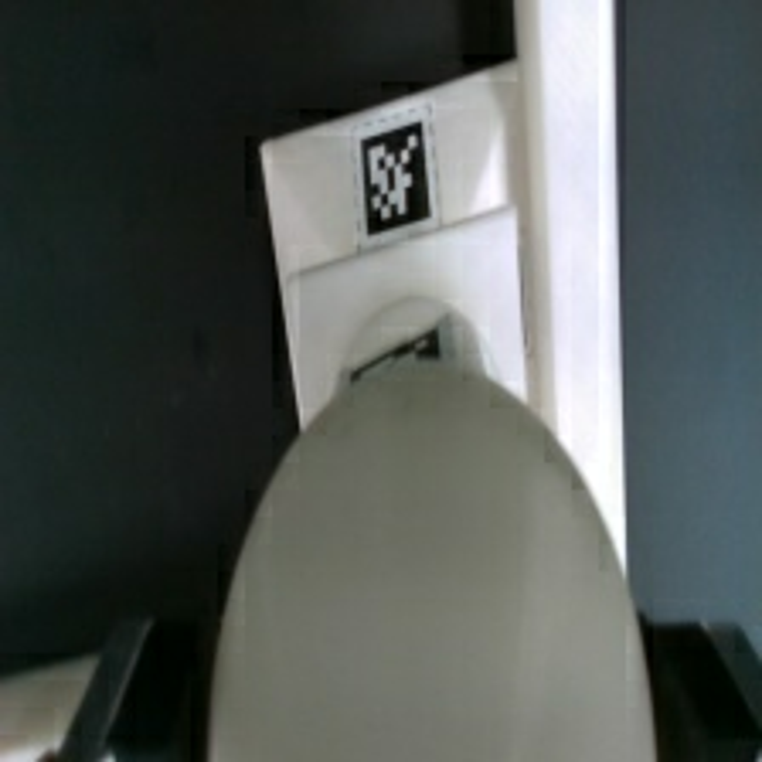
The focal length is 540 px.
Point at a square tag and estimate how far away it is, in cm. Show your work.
Location: (396, 171)
Edges: (356, 181), (434, 172)
Span in the image = √((434 - 356)² + (181 - 172)²) = 79 px
Physical span ≈ 2.4 cm
Distance from the camera = focal length · physical span / span in the image = 540 · 2.4 / 79 = 16.4 cm
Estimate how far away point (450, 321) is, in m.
0.128
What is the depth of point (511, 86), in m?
0.167
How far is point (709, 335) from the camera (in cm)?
19.5
